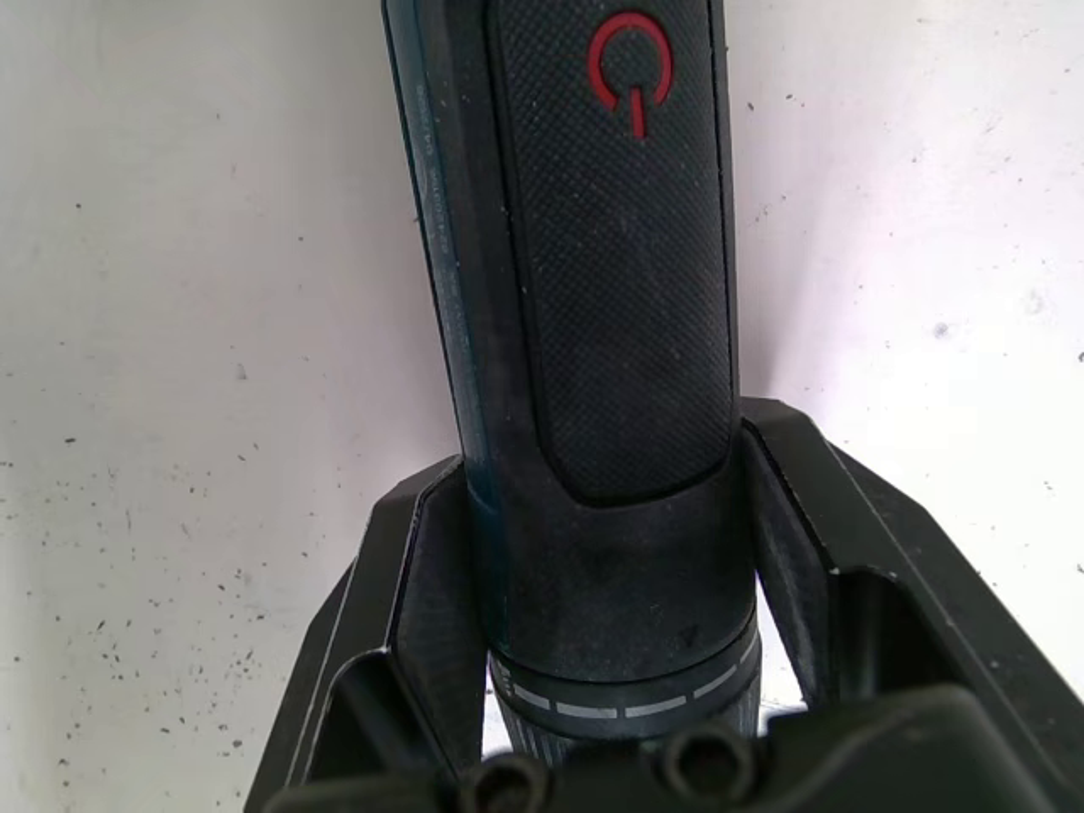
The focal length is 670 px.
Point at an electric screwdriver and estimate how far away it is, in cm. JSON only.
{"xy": [566, 122], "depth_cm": 6.4}
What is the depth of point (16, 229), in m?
0.095
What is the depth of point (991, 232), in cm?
10.0
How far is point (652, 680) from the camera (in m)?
0.082
